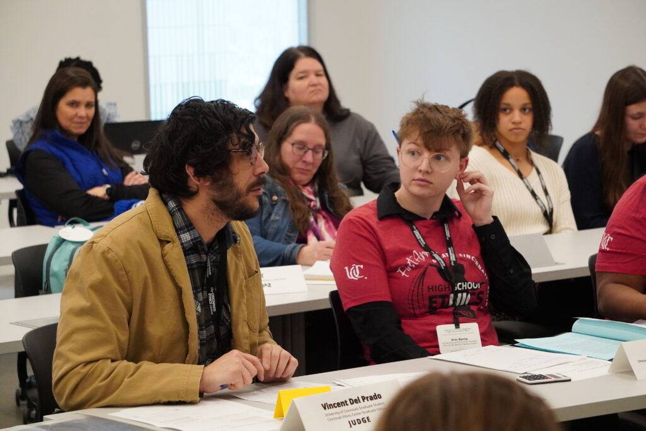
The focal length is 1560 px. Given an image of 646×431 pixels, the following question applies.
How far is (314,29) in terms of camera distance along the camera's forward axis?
57.3ft

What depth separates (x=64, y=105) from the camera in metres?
8.53

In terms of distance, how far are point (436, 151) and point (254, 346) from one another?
3.60ft

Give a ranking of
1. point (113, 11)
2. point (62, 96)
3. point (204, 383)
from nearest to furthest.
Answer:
point (204, 383)
point (62, 96)
point (113, 11)

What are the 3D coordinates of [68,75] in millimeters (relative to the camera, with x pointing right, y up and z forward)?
(-1410, 776, 8651)

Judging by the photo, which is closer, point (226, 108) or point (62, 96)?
point (226, 108)

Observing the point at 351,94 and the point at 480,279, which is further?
the point at 351,94

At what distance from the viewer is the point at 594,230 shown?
25.3ft

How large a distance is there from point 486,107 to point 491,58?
7.31 m

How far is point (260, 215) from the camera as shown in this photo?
6.61m

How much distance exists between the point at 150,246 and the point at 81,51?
464 inches

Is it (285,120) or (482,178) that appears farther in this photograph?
(285,120)

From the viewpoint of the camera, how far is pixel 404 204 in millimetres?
4732

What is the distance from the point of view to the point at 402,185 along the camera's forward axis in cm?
477

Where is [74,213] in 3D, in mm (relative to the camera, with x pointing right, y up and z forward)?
(-1320, 10, 8305)

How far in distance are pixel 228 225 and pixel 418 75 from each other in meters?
13.2

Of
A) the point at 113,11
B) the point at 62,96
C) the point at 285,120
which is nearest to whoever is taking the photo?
the point at 285,120

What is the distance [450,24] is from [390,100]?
2.04m

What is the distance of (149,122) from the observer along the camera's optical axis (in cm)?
1050

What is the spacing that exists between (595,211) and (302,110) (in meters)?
2.07

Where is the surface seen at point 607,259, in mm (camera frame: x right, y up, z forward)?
(838, -128, 4607)

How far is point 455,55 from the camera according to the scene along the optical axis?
618 inches

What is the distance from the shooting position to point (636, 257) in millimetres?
4513
